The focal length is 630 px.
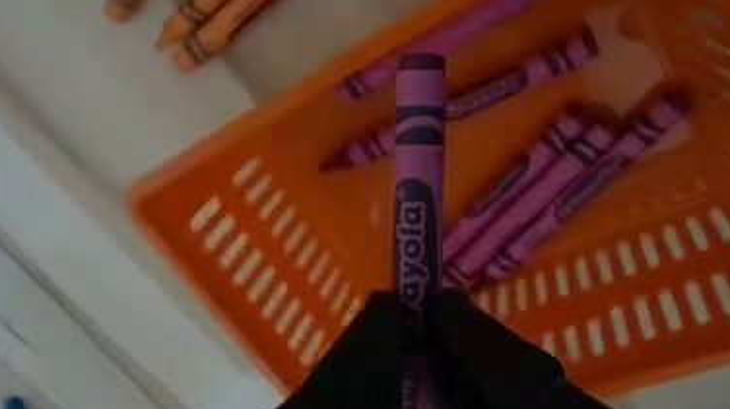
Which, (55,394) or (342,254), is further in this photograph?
(55,394)

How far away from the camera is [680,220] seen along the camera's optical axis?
0.630ft

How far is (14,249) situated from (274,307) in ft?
0.47

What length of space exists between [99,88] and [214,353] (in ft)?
0.40

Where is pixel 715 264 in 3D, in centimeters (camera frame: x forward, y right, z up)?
(17.4, 9.8, -1.7)

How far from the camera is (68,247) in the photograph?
0.26 meters

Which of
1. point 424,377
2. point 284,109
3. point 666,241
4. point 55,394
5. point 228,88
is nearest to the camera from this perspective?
point 424,377

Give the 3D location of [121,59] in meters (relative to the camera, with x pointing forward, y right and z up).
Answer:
(0.214, -0.083, 0.049)

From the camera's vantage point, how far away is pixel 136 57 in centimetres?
21.2

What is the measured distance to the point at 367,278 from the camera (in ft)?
0.77

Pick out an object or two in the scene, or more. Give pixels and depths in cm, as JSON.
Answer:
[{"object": "magenta crayon", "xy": [418, 229], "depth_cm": 10.5}]

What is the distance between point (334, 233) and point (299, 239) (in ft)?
0.05

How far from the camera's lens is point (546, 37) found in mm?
179

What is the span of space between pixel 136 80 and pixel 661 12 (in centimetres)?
16.5

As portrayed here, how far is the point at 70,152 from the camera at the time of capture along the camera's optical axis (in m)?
0.24

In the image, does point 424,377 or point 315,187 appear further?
point 315,187

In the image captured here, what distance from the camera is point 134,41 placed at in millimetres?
210

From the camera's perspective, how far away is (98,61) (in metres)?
0.22
